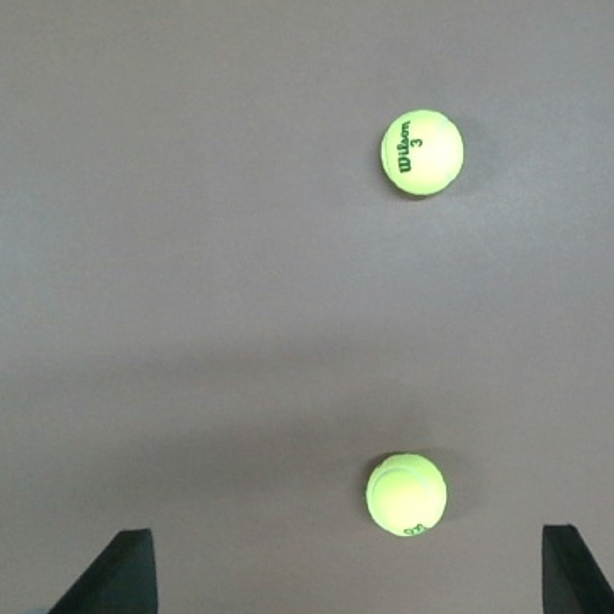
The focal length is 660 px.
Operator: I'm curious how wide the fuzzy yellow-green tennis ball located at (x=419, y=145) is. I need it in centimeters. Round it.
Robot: approximately 7 centimetres
